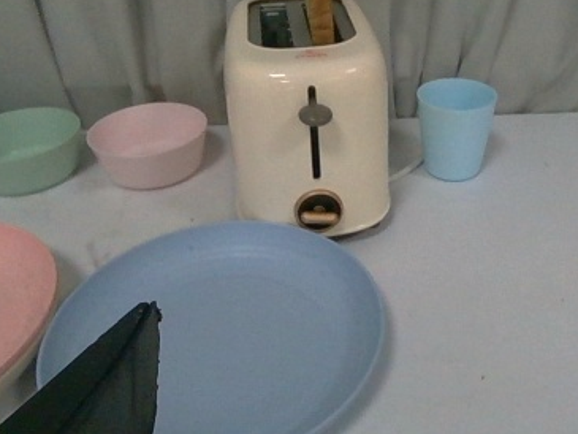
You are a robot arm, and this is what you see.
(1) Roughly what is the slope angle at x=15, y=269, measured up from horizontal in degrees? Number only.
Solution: 37
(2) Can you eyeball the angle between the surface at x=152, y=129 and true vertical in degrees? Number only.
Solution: 37
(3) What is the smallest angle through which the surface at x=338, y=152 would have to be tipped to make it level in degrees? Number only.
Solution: 90
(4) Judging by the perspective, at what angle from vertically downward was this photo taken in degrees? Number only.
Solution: 56
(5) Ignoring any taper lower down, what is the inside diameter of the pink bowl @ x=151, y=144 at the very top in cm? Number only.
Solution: 11.2
